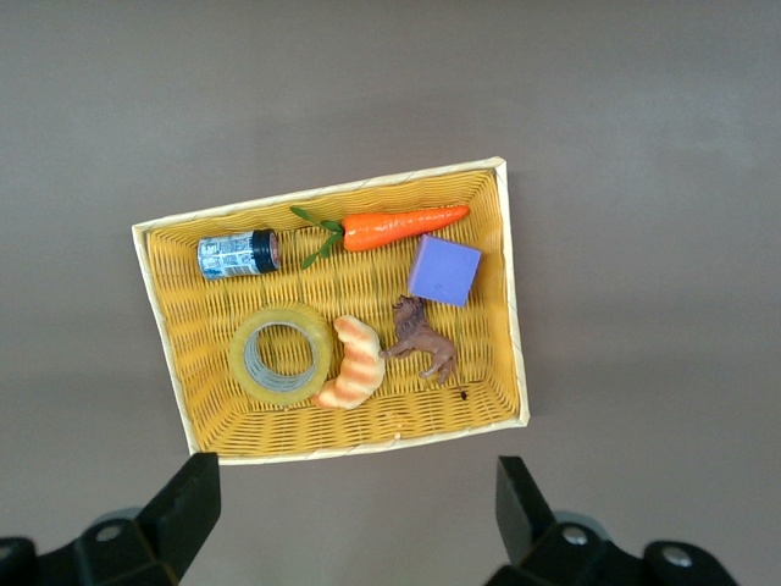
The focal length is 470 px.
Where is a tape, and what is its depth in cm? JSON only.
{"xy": [266, 385], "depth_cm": 53.4}
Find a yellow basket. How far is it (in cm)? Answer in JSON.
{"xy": [410, 412], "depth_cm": 55.3}
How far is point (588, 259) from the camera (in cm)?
55.1
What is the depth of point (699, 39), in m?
0.509
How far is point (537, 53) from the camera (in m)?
0.513
